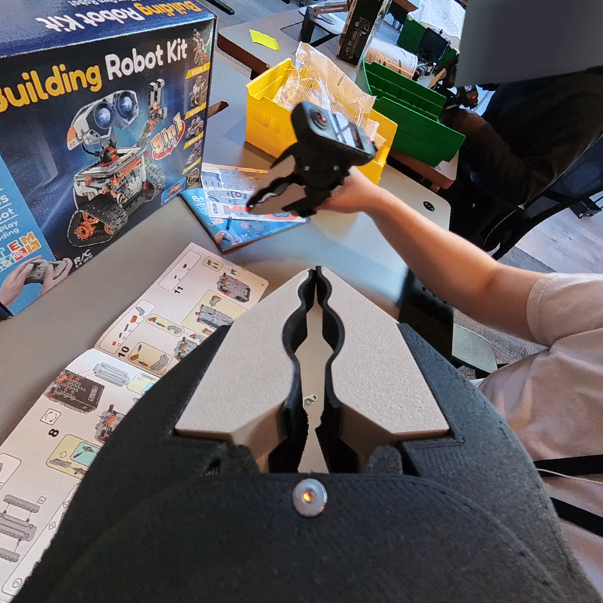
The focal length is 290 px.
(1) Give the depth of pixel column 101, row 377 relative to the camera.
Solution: 0.298 m
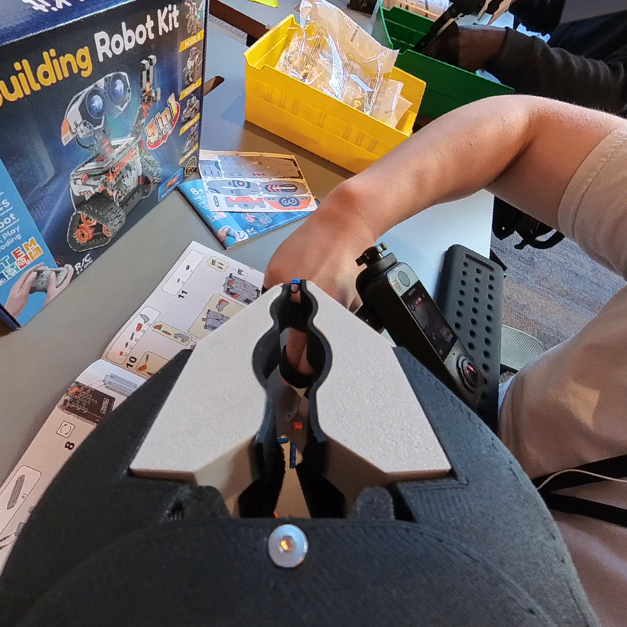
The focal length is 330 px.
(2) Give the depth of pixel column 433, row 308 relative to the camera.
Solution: 0.248 m
